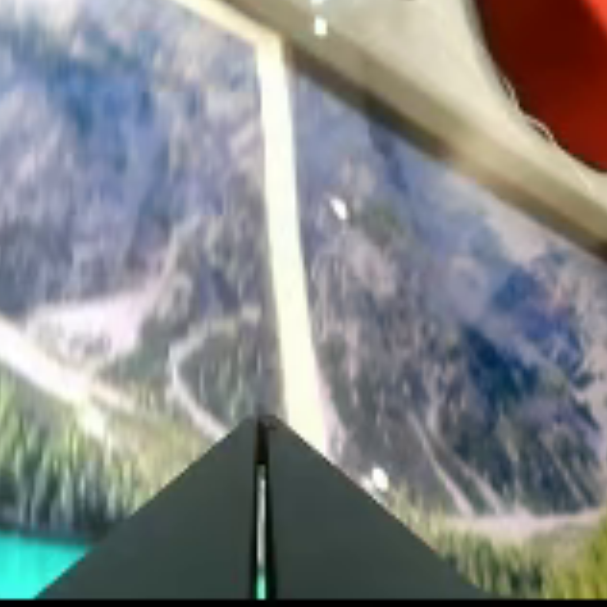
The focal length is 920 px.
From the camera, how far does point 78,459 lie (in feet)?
1.711

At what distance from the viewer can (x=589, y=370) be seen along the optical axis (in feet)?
3.272

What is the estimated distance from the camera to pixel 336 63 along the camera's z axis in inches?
38.90

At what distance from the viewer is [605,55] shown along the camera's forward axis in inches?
110.93

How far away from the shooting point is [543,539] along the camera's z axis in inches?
30.51

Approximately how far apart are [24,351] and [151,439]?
3.73 inches

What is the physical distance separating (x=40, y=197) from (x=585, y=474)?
1.843 ft

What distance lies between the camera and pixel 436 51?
2.638 metres

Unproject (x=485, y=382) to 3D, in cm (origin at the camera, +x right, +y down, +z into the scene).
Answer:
(16.4, 7.1, 85.0)

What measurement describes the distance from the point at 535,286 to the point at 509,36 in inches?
86.22

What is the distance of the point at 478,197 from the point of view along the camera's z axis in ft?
3.429

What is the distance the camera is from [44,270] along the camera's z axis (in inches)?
22.57

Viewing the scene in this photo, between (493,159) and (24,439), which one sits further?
(493,159)

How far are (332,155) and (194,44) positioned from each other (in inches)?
6.58

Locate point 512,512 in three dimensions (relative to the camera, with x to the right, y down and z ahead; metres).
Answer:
(0.170, 0.171, 0.770)

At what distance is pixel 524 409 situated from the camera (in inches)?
34.20

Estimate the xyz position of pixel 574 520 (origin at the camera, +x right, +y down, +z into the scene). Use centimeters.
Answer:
(23.4, 18.8, 82.0)

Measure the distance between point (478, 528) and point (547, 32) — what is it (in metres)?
2.474

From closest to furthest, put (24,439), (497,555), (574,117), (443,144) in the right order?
(24,439), (497,555), (443,144), (574,117)

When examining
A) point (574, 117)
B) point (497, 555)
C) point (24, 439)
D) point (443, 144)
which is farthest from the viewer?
point (574, 117)

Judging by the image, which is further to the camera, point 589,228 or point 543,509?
point 589,228

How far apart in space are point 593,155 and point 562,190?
6.295 ft

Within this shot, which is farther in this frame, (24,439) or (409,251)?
(409,251)
